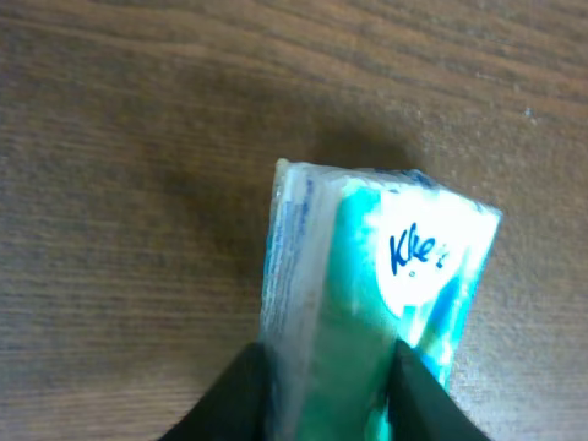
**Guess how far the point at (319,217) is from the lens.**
0.072 metres

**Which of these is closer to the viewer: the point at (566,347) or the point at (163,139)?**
the point at (163,139)

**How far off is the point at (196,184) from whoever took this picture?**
0.098 metres

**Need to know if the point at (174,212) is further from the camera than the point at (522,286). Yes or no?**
no

